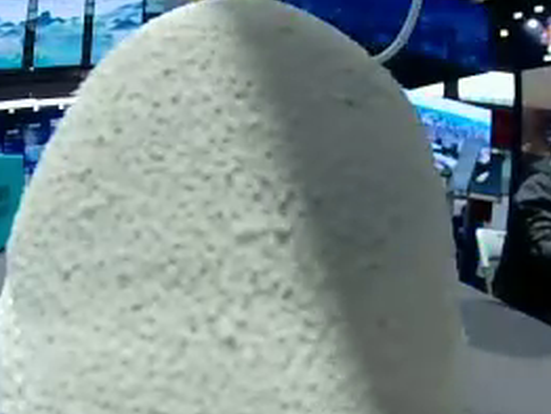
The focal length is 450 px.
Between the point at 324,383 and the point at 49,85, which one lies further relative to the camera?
the point at 49,85

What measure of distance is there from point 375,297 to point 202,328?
0.02 metres

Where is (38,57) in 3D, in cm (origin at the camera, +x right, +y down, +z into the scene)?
(-258.7, -185.8, 441.2)

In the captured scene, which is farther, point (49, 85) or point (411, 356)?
point (49, 85)

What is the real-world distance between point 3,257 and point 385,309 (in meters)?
0.59

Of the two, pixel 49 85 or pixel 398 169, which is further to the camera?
pixel 49 85

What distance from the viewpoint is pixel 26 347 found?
4.7cm

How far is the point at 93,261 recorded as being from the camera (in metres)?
0.05

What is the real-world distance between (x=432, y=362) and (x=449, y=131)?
3.26 metres

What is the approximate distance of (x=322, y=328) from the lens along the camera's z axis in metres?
0.05

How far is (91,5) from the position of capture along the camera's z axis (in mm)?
4542

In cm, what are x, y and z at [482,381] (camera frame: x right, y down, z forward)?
(13.6, 10.3, 24.7)

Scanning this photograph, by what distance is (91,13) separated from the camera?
4549 millimetres

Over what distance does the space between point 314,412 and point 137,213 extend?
31mm

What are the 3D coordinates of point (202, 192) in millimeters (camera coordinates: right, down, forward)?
(-9, -2, 53)

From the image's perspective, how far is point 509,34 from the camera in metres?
3.85

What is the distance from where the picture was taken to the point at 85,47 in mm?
4572

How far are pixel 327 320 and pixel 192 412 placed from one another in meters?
0.02

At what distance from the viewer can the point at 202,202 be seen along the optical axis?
0.172 ft

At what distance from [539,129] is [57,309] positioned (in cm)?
454.0

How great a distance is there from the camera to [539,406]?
214 mm
